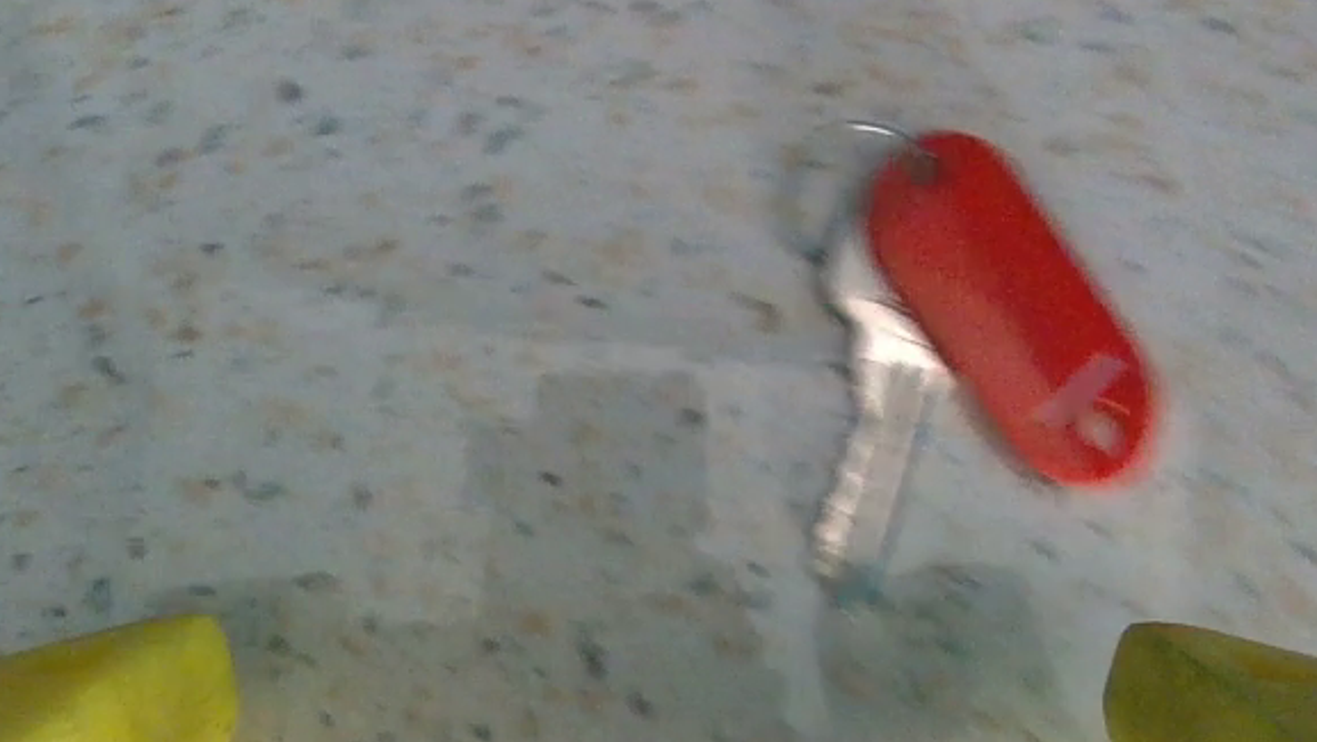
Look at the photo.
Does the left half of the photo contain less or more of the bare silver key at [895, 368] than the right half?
less

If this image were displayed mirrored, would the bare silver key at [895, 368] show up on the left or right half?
left

